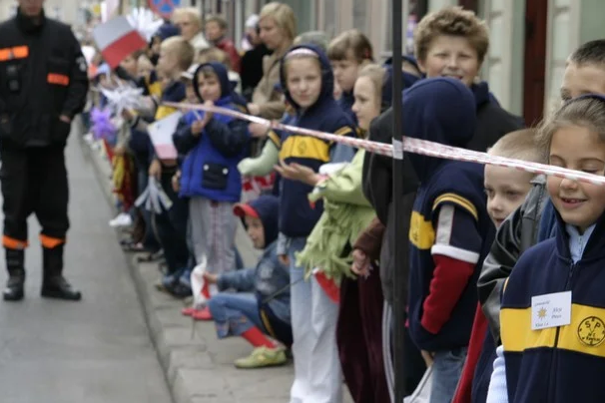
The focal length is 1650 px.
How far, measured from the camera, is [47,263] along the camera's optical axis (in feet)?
36.2

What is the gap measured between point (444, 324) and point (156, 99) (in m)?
6.72

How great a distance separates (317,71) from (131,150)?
18.2 feet

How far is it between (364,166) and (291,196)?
1.55 metres

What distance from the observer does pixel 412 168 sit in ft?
16.6

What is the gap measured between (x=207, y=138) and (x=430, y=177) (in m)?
4.66

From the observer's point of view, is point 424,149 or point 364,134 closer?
point 424,149

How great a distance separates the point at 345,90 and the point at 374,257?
6.07 ft

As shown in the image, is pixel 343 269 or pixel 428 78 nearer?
pixel 428 78

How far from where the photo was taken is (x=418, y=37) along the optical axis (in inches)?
229

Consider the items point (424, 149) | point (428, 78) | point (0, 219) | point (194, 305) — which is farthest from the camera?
point (0, 219)

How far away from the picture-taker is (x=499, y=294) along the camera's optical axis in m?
4.05

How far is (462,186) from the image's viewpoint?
4.81 m

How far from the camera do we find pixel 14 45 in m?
10.6

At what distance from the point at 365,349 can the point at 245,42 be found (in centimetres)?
958

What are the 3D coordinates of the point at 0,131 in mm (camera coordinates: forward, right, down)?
(10562, -1949, -455)

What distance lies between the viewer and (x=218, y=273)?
931 cm

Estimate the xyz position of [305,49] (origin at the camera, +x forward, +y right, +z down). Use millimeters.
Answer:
(6883, 14, -636)

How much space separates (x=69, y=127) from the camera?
35.7 ft

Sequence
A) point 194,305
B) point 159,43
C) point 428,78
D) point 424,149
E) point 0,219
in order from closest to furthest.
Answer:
point 424,149 < point 428,78 < point 194,305 < point 159,43 < point 0,219

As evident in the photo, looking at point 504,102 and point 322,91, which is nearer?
point 322,91

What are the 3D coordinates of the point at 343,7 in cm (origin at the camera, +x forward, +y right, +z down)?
(2235, 56, -263)

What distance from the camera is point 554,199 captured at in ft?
11.4
